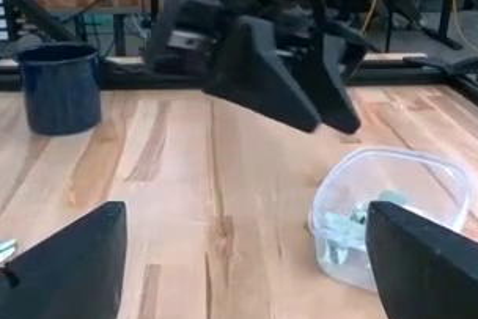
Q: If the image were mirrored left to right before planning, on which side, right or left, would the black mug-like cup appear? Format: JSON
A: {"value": "right"}
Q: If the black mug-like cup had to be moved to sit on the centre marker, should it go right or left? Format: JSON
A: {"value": "right"}
